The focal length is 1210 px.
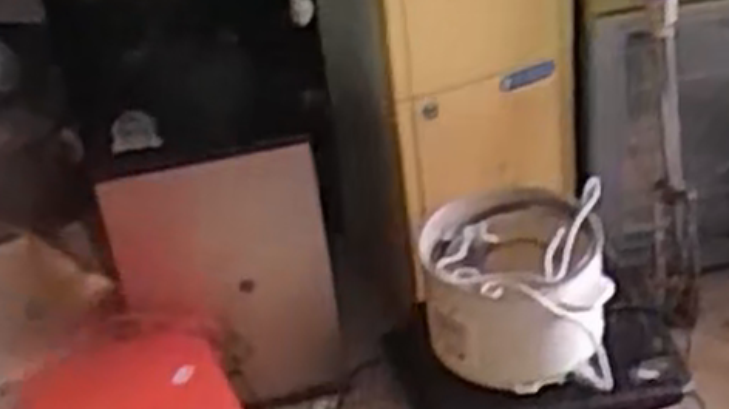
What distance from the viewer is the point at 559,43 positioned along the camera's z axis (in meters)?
1.473

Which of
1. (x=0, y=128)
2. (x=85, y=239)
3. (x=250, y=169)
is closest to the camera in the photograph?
(x=250, y=169)

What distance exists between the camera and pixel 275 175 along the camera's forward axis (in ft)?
4.669

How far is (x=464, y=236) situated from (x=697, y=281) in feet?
1.226

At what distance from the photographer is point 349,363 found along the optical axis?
64.41 inches

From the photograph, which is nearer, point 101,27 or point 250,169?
point 250,169

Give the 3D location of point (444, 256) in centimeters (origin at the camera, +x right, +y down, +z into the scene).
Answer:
(10.0, 6.6, 153.8)

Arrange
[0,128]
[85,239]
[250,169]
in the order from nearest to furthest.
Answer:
[250,169], [85,239], [0,128]

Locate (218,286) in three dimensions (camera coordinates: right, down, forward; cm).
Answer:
(-18.6, 10.4, 153.4)

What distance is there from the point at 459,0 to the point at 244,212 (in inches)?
14.14

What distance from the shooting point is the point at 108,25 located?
181.0cm

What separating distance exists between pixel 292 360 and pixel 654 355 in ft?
1.536

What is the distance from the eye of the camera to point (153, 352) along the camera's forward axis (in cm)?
152.0

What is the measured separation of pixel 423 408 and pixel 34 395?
19.72 inches

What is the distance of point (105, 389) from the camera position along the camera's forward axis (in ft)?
4.911

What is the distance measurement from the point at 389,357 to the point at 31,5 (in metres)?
0.715

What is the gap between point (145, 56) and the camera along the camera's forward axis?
72.89 inches

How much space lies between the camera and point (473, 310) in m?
1.457

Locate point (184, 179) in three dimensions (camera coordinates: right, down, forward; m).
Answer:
(-0.212, -0.029, 1.416)

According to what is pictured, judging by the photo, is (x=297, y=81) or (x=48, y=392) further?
(x=297, y=81)

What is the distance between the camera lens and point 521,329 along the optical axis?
4.688 feet

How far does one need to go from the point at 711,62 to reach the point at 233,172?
65.2 centimetres
